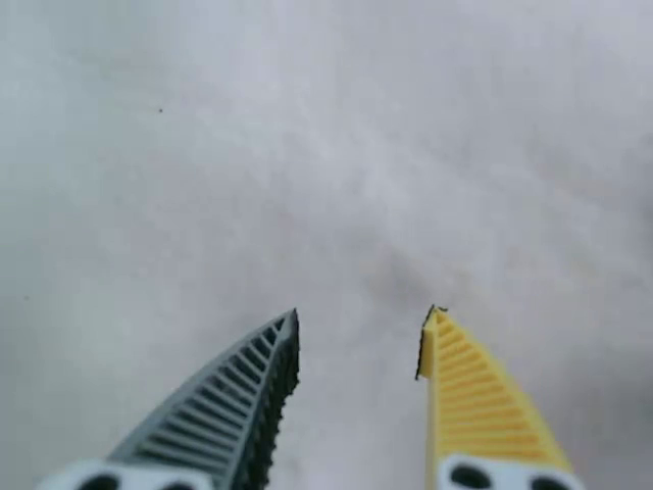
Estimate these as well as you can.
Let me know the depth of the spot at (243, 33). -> About 14.1 cm from the camera.
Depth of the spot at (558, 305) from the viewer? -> Its depth is about 13.7 cm.
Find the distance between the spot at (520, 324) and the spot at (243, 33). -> Looks like 12.1 cm.
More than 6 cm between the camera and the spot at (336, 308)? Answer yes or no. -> yes
